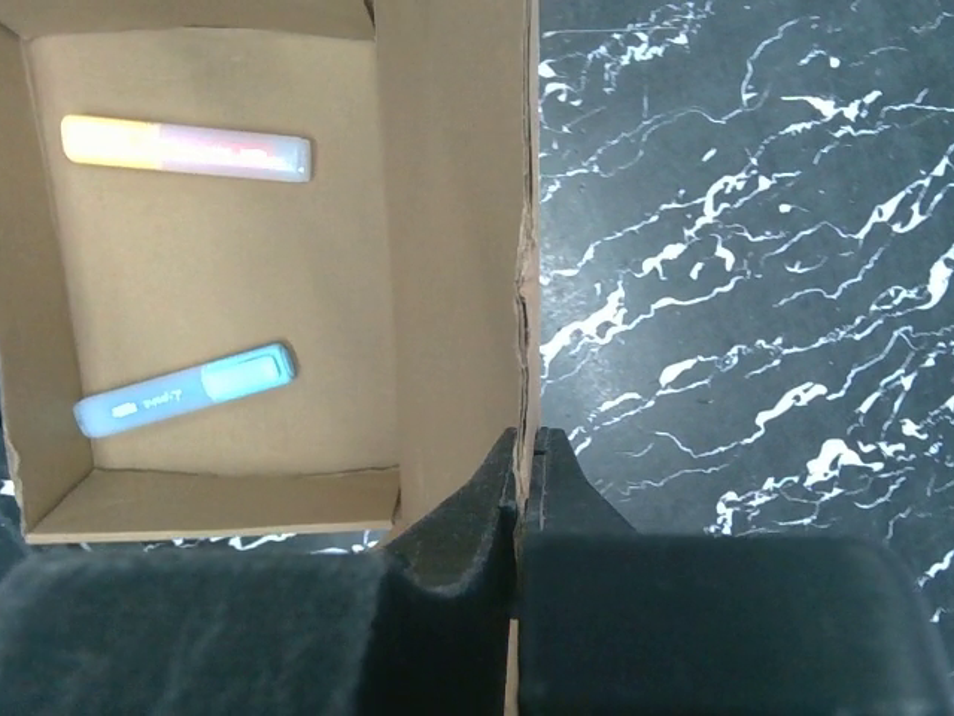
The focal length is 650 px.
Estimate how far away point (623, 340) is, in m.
0.404
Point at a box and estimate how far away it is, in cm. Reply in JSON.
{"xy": [154, 269], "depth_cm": 34.6}
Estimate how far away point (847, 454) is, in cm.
44.4
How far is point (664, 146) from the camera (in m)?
0.384
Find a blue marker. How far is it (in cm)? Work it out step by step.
Pixel: (176, 394)
Endpoints: (78, 422), (291, 360)
Apparent size = sqrt((291 - 78)^2 + (422 - 360)^2) = 222 px
Physical size ≈ 11.7 cm
Distance from the camera = focal length * physical size / apparent size = 650 * 11.7 / 222 = 34.3 cm
